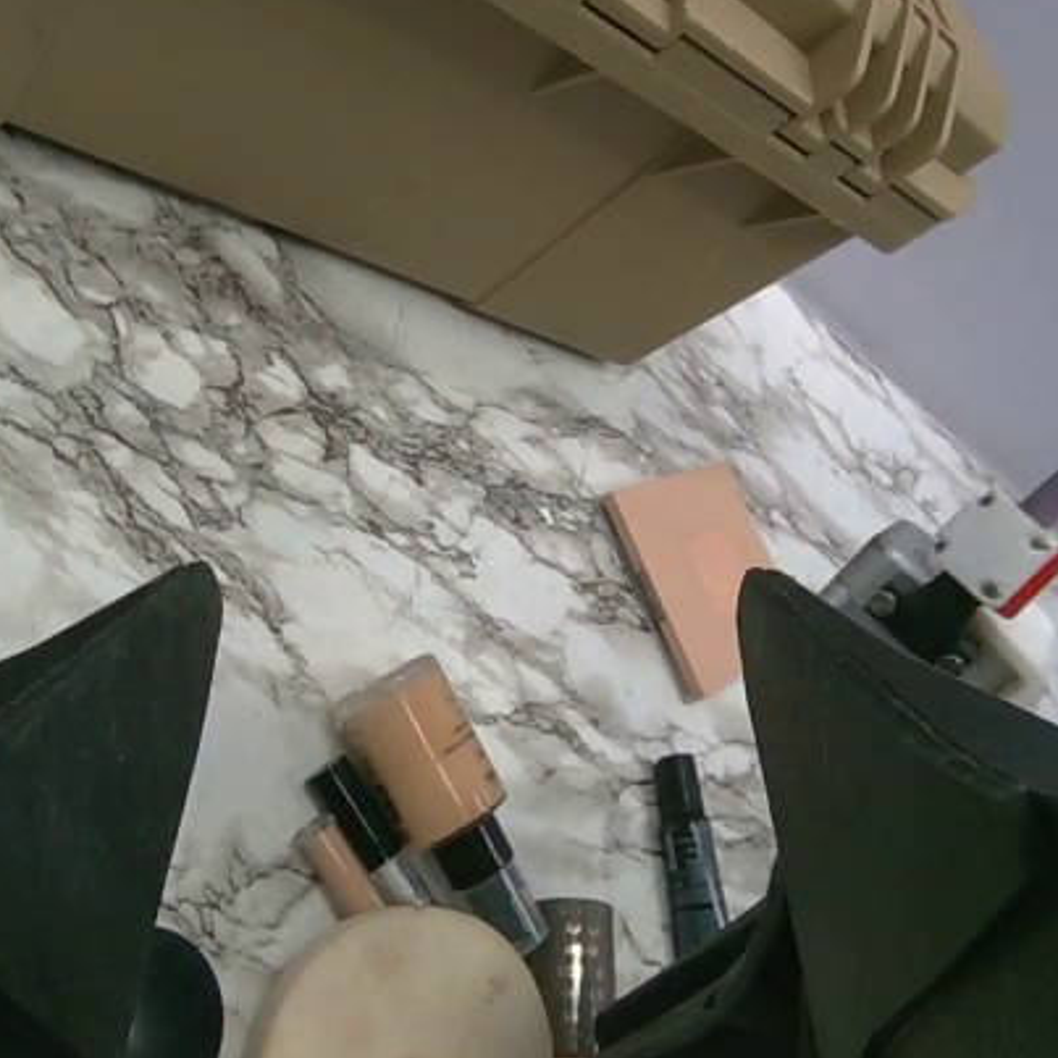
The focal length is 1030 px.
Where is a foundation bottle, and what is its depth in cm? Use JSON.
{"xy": [405, 725], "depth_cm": 31.5}
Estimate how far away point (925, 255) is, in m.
0.704
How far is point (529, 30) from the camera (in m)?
0.318
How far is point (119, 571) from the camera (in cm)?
30.9
